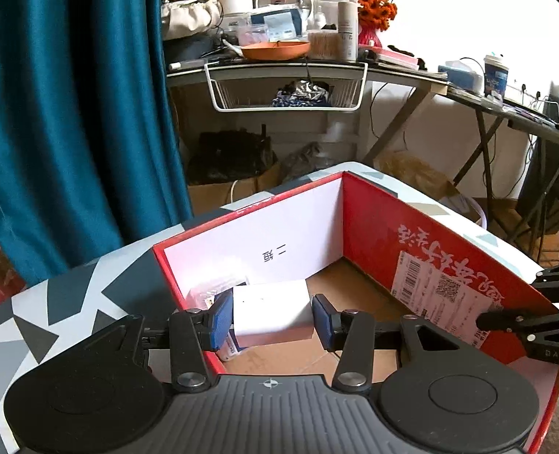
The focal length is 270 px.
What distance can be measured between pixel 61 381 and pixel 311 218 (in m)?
0.281

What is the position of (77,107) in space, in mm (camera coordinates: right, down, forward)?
(-291, -176, 287)

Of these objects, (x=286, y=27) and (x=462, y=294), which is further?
(x=286, y=27)

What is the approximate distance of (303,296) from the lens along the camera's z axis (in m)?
0.139

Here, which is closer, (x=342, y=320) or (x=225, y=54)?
(x=342, y=320)

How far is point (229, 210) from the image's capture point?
1.642 ft

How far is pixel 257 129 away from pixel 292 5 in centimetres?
55.7

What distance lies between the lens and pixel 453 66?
622mm

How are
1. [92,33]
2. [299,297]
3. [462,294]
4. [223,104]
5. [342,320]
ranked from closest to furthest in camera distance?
[342,320], [299,297], [462,294], [92,33], [223,104]

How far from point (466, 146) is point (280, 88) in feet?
3.760

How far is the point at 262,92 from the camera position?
2.061 feet

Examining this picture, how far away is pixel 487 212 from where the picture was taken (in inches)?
49.53

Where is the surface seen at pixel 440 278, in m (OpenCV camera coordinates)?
(0.164, 0.051, 0.239)

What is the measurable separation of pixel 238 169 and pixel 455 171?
3.871 ft

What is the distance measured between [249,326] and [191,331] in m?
0.050

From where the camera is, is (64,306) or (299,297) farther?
(64,306)

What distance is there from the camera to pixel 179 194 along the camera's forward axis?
0.641 meters

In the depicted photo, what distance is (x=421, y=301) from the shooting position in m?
0.267

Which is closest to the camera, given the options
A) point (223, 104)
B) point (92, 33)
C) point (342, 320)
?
point (342, 320)

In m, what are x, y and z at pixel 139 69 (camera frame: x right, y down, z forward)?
(-0.245, -0.280, 0.377)

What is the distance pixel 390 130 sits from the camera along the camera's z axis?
33.07 inches

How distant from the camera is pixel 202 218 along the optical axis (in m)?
0.482

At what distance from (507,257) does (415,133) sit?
0.969 metres
